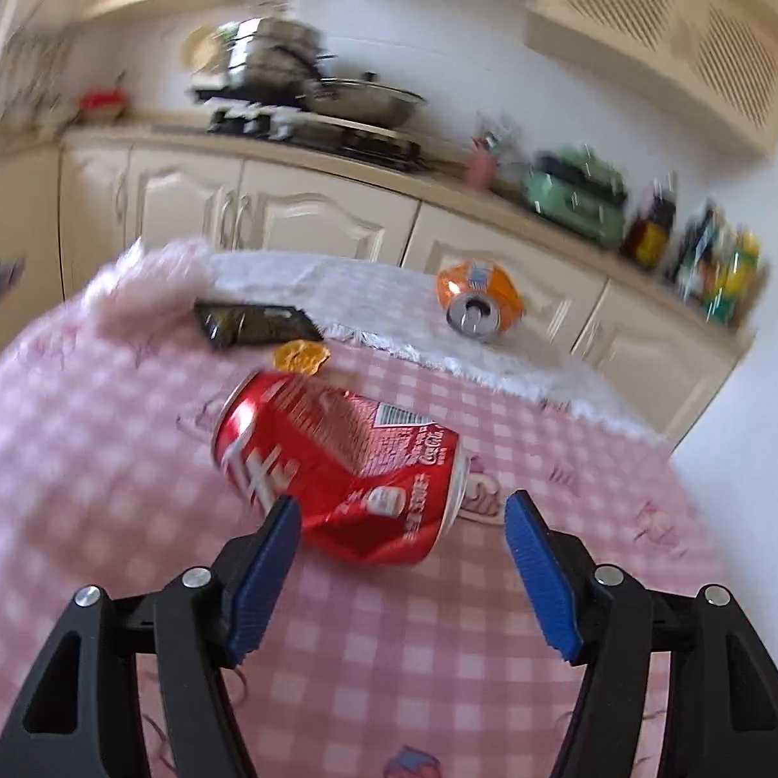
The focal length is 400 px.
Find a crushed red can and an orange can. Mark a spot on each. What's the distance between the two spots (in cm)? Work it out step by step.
Crushed red can: at (376, 476), depth ~ 14.9 cm
Orange can: at (481, 301), depth ~ 35.4 cm
Difference in the image plane ~ 14.3 cm
Depth difference = 35.4 - 14.9 = 20.5 cm
Distance = sqrt(difference in the image plane**2 + depth difference**2) = sqrt(14.3**2 + 20.5**2) = 25.0 cm
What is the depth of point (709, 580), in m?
0.211
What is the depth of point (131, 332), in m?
0.239
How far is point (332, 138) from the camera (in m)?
0.933
